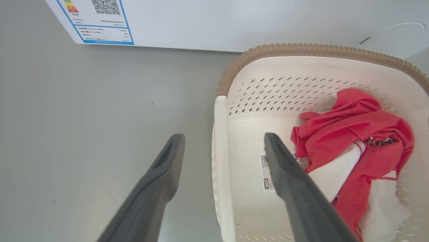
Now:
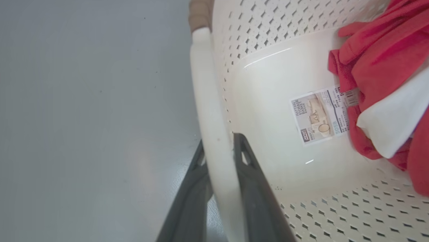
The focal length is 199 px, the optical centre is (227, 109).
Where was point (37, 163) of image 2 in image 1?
out of view
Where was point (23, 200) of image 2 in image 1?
out of view
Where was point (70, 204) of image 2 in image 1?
out of view
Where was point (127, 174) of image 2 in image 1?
out of view
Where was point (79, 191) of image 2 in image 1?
out of view
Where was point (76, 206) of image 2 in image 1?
out of view
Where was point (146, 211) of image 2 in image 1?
out of view
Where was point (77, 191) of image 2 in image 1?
out of view
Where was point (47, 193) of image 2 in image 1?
out of view
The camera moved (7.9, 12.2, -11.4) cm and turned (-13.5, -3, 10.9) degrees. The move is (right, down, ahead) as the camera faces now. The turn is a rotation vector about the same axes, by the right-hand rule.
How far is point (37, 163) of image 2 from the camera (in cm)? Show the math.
In image 1: out of view, so can't triangulate
Depth ≈ 36.3 cm
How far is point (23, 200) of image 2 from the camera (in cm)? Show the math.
In image 1: out of view, so can't triangulate
Depth ≈ 35.4 cm
